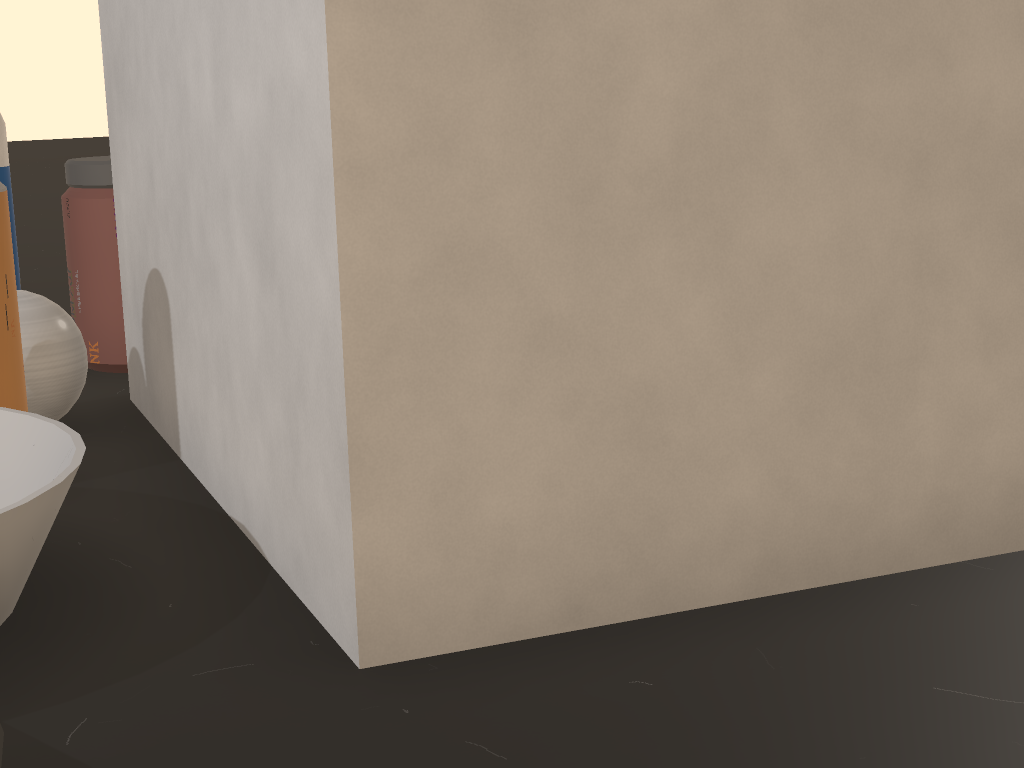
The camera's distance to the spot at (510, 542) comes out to 415 millimeters.
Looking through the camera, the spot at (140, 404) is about 735 millimeters away.
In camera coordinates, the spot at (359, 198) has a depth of 382 millimeters.
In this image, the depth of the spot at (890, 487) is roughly 462 millimeters.
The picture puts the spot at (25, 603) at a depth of 464 millimeters.
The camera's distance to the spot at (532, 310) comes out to 406 millimeters.
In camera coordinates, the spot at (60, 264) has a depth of 1383 millimeters.
